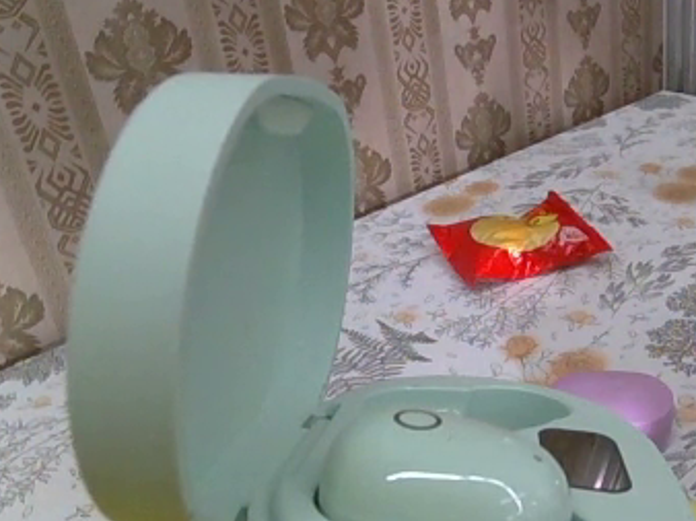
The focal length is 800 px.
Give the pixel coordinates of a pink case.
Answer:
(614, 392)

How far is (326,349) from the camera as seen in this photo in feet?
0.328

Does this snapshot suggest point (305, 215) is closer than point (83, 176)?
Yes

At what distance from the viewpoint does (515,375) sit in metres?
0.430

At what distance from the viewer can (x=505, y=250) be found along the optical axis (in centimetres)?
51.5

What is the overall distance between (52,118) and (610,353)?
1.197 ft

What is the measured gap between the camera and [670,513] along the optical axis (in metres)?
0.065

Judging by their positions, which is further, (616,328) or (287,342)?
(616,328)

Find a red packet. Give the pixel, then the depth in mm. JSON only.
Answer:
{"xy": [519, 237], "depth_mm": 519}

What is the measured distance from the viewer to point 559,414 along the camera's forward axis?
9.1cm

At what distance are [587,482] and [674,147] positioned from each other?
0.676 meters

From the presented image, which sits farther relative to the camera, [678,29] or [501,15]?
[678,29]

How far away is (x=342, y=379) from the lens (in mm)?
455

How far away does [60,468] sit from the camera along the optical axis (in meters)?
0.433

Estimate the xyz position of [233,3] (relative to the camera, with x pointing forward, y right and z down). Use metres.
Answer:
(0.561, -0.076, -0.175)

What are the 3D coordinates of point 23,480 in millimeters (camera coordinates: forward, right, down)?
(428, -161, 111)

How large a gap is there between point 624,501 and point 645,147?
680 mm

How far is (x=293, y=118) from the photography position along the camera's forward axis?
3.23 inches

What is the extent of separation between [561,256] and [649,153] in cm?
22.2
